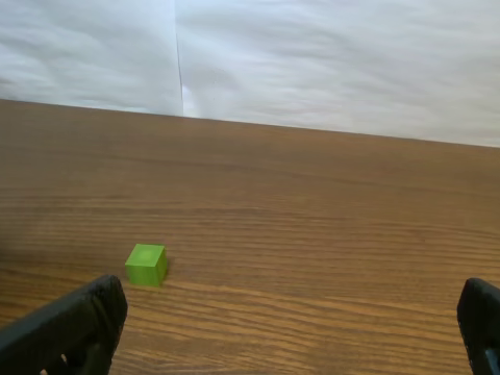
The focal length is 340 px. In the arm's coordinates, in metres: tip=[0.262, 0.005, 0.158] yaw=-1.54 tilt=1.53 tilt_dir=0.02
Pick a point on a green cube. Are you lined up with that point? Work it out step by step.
Green cube: pixel (147, 260)
Going straight down, the gripper lands: below the picture
Error right in the picture ≈ -0.118 m
Error up in the picture ≈ 0.155 m
Picture right, in the arm's axes = (cos(yaw), sin(yaw)) = (cos(-1.54), sin(-1.54)) = (0.031, -1.000)
Picture up, in the arm's axes = (-sin(yaw), cos(yaw)) = (1.000, 0.031)
Move = error right × picture right + error up × picture up = -0.118 × (0.031, -1.000) + 0.155 × (1.000, 0.031) = (0.151, 0.123) m
Goal = tip + move = (0.262, 0.005) + (0.151, 0.123) = (0.413, 0.128) m
Distance to move = √(0.151² + 0.123²) = 0.195 m
Lined up (within 0.02 m)? 0.195 ≥ 0.02, so no
